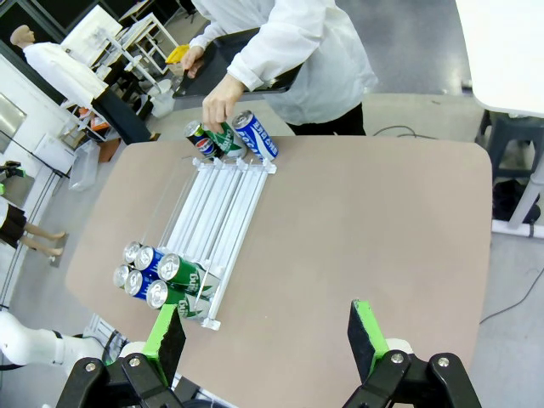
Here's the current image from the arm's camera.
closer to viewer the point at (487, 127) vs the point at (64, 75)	the point at (487, 127)
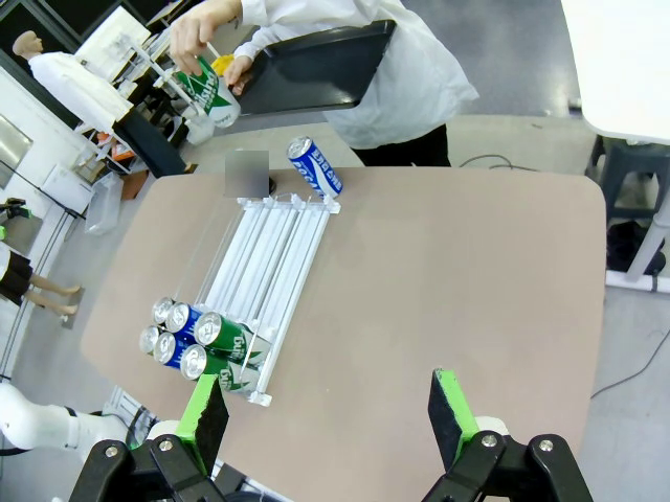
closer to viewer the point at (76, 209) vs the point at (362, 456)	the point at (362, 456)
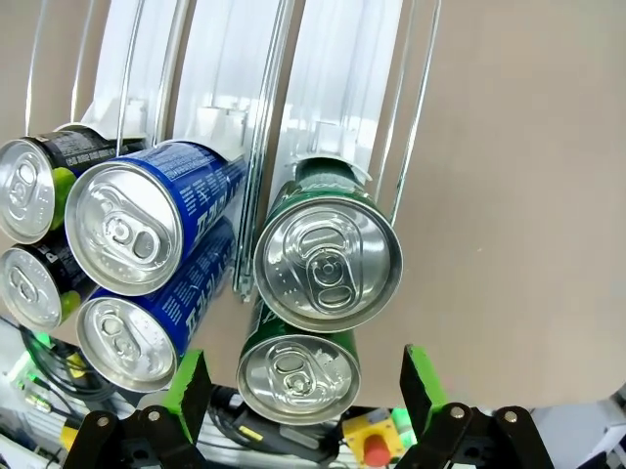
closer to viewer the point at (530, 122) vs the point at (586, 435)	the point at (530, 122)
